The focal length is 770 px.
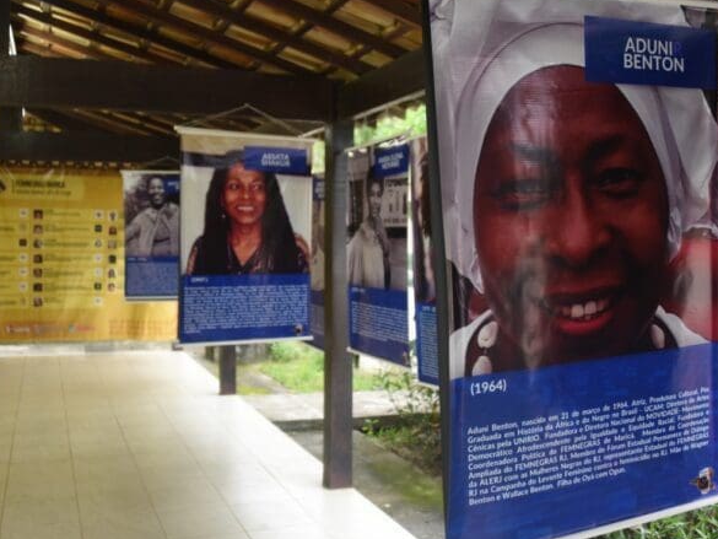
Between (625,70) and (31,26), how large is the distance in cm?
550

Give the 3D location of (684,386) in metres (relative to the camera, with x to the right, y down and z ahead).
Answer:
(0.92, 0.33, 2.19)

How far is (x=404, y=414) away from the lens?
267 inches

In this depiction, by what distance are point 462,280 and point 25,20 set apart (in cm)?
543

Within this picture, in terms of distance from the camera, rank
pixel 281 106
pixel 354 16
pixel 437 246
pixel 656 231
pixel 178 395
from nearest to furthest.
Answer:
pixel 437 246 → pixel 656 231 → pixel 354 16 → pixel 281 106 → pixel 178 395

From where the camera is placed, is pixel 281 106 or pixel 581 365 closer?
pixel 581 365

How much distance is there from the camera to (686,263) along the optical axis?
7.19 ft

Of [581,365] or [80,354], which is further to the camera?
[80,354]

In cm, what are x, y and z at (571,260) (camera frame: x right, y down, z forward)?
(55, -2, 200)

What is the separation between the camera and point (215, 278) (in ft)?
16.2

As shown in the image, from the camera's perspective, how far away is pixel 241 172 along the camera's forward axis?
4.92m

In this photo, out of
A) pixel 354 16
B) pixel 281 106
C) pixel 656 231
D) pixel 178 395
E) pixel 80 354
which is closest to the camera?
pixel 656 231

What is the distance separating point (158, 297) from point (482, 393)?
6.77m

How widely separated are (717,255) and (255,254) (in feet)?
10.8

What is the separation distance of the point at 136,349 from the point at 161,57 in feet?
19.2

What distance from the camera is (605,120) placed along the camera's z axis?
2054 mm

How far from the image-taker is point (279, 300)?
16.6 ft

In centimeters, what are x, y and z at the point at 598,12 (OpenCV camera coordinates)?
(62, -67, 201)

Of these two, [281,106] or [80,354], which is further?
[80,354]

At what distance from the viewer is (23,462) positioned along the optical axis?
531 cm

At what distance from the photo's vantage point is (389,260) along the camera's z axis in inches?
171

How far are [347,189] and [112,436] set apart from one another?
2.95 m

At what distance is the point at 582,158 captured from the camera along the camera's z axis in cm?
202
